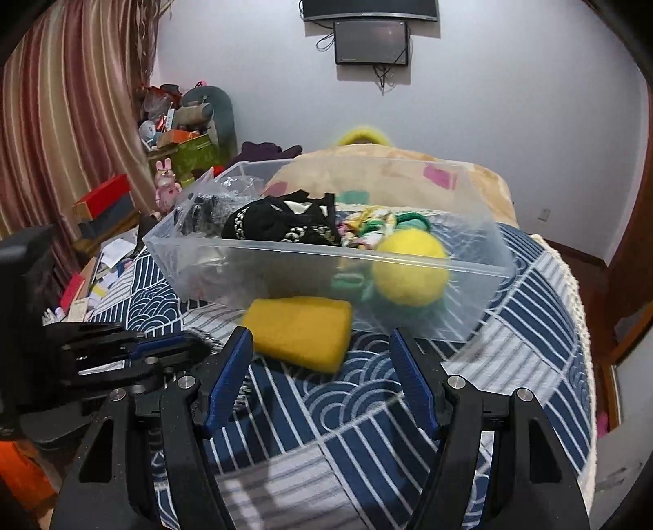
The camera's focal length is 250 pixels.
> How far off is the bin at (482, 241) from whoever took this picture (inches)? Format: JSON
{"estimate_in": 5.8}
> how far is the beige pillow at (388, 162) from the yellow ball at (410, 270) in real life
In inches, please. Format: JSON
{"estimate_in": 6.3}
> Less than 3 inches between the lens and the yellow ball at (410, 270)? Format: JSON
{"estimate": false}
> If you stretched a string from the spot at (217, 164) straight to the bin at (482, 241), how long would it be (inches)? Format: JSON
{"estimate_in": 68.9}
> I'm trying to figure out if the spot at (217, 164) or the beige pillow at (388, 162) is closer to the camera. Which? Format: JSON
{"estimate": "beige pillow at (388, 162)"}
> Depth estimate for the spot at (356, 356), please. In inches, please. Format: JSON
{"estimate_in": 6.2}
